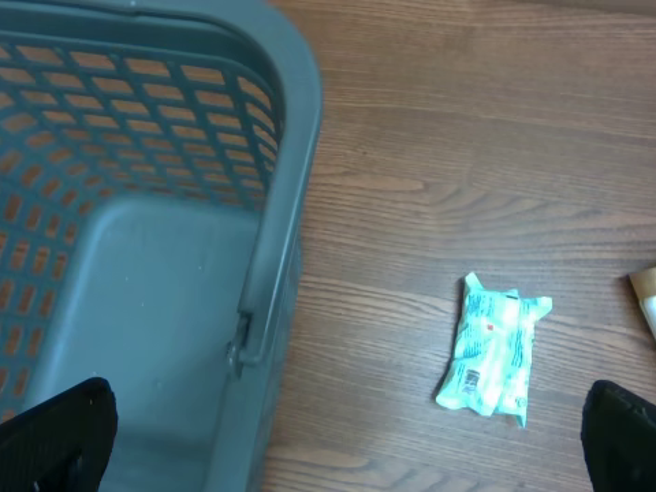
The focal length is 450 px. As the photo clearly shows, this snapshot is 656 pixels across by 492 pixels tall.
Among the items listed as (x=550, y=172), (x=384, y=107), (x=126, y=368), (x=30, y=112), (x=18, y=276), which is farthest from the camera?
(x=384, y=107)

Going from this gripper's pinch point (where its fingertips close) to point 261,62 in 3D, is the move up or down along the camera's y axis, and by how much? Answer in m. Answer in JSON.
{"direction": "up", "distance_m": 0.124}

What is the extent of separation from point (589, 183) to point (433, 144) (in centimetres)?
17.1

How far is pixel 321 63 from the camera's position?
1.736ft

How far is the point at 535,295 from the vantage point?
1.434 ft

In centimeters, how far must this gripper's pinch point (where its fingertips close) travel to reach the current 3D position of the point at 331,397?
35.4

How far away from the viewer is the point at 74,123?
0.347m

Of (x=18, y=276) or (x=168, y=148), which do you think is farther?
(x=18, y=276)

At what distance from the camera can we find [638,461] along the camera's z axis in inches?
2.73

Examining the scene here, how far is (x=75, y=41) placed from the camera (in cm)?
25.2

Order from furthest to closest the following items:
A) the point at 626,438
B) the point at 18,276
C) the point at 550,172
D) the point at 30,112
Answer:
1. the point at 550,172
2. the point at 18,276
3. the point at 30,112
4. the point at 626,438

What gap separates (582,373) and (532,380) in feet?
0.161

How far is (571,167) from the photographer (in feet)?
1.536

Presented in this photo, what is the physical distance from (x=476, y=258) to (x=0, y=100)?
425mm

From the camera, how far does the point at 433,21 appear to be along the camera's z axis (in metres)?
0.531

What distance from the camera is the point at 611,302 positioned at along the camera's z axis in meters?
0.428

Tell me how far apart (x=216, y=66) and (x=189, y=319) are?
0.265 m

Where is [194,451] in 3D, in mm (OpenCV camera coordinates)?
(-121, 187, 405)

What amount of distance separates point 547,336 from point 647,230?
15.7 centimetres

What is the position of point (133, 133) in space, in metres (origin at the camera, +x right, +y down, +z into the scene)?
(-0.149, -0.086, 0.343)

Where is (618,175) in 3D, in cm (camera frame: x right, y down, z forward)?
(31.1, -7.5, 46.1)

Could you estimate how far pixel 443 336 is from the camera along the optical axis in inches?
17.14

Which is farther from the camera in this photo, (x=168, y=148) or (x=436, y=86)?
(x=436, y=86)

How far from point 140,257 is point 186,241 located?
0.049m

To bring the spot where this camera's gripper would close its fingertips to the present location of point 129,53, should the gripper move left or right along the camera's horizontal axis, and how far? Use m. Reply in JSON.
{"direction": "left", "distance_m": 0.115}

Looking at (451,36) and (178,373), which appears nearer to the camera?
(178,373)

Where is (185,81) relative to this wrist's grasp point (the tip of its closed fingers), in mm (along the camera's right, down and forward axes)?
(-88, -133, 173)
